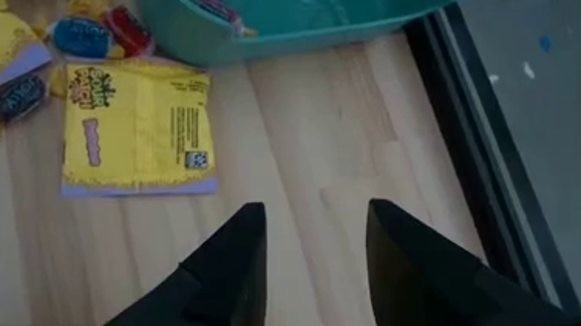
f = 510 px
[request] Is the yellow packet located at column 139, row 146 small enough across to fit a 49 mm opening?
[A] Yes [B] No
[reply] B
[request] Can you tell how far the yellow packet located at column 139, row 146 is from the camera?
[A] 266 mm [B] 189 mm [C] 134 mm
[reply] A
